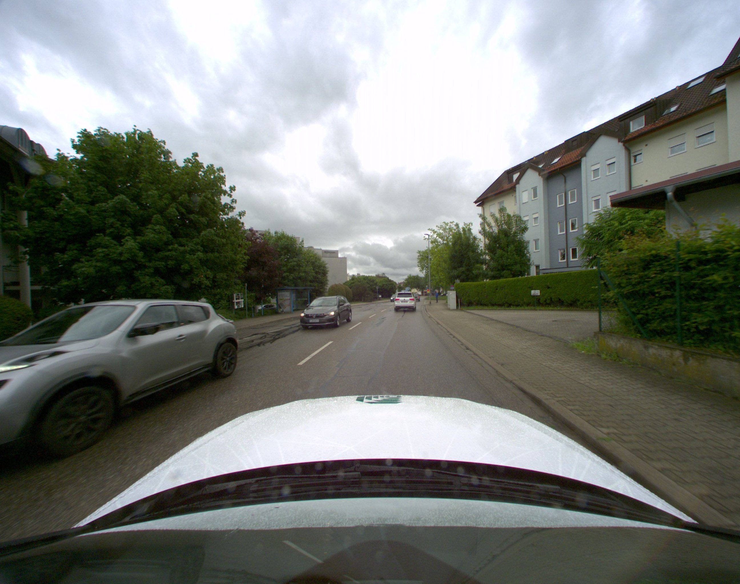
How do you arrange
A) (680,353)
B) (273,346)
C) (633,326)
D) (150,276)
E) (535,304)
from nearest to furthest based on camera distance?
(680,353)
(633,326)
(273,346)
(150,276)
(535,304)

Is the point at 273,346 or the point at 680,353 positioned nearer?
the point at 680,353

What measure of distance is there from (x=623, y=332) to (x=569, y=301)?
11.8m

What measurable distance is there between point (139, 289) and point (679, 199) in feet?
56.2

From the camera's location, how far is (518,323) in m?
11.1

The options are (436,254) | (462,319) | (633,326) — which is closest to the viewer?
(633,326)

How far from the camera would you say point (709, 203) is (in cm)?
696

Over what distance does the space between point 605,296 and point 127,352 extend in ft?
27.5

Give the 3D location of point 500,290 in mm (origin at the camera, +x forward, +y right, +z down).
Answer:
(19261, 8706, 11)

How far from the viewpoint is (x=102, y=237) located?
10.3 m

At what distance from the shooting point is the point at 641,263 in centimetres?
510

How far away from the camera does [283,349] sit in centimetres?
784

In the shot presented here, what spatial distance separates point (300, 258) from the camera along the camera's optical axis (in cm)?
2800

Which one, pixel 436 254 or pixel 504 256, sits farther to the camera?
pixel 436 254

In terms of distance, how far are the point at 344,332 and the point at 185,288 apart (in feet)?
29.3

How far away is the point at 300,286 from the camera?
92.7 feet

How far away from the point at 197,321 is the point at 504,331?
8924 millimetres

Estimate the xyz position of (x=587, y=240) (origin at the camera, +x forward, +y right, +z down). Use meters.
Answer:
(19.20, 14.69, -3.44)

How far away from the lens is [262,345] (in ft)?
29.2

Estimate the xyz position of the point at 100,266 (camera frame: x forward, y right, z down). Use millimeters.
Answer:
(9236, -9161, -775)

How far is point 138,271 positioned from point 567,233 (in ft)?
109

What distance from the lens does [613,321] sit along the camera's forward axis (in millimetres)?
5751

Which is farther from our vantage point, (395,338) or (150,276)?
(150,276)
